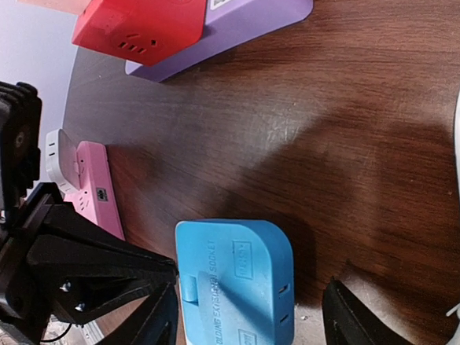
(1) To put the red adapter @ (145,15) where the blue square plug adapter @ (234,262) is, should it go right or left in the photo? Format: JSON
Solution: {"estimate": "right"}
(2) Which way does the blue square plug adapter @ (234,262) have to go in the picture to reach the red adapter @ (145,15)? Up or down? Format: JSON
Solution: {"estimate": "up"}
